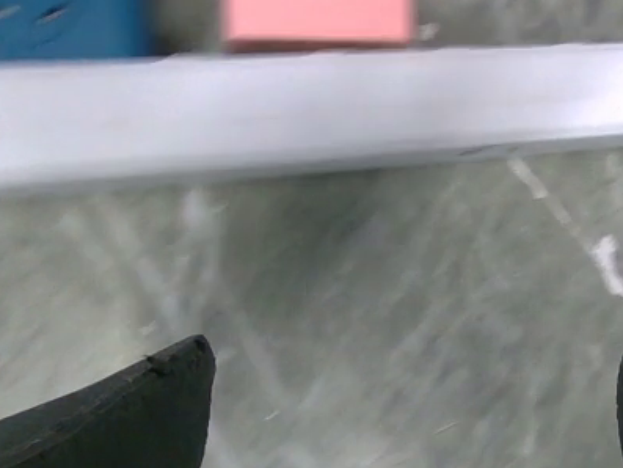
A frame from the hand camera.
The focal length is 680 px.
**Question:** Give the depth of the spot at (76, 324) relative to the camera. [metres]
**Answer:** The spot at (76, 324) lies at roughly 0.269 metres from the camera.

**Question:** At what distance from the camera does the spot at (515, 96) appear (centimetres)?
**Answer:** From the lens, the spot at (515, 96) is about 20.7 centimetres away.

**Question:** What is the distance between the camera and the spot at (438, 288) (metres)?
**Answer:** From the viewpoint of this photo, the spot at (438, 288) is 0.284 metres away.

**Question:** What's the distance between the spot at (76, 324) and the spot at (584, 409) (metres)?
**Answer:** Measured in 3D, the distance from the spot at (76, 324) to the spot at (584, 409) is 0.215 metres.

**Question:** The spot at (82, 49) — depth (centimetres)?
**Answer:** Relative to the camera, the spot at (82, 49) sits at a depth of 21.1 centimetres.

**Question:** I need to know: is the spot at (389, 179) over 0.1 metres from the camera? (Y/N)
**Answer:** Y

